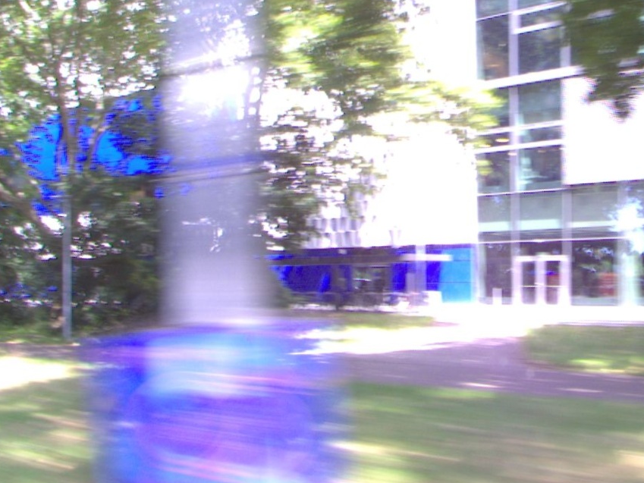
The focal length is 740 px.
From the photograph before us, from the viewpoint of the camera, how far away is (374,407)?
802 cm

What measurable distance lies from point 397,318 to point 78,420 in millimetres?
21797

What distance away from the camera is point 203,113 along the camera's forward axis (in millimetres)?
2808

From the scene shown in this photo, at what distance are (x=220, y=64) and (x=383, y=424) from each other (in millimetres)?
4869

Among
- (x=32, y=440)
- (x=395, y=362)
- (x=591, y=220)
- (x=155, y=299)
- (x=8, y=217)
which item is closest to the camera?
(x=32, y=440)

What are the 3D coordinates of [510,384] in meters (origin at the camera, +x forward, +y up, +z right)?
(11.39, -2.17, 2.96)

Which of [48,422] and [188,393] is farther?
[48,422]

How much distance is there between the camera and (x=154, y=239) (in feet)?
84.0

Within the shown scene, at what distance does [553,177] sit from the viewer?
4387 cm

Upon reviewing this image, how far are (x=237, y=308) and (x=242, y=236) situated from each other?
259 mm

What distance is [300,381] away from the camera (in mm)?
2651

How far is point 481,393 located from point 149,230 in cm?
1793

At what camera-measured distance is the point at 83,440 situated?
665 cm

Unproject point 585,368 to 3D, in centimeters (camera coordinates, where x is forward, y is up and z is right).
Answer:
(1398, -241, 517)

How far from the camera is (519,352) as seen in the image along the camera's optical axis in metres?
16.7

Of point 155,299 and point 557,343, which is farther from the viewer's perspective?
point 155,299

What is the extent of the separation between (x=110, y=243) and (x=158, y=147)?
667 centimetres

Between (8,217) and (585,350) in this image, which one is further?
(8,217)

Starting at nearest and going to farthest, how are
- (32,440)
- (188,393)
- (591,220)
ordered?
1. (188,393)
2. (32,440)
3. (591,220)

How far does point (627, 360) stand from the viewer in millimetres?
14305

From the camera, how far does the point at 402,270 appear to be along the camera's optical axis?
3851cm

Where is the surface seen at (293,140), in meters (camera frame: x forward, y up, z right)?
(26.61, 3.31, -0.88)

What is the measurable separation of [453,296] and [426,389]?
1050 inches
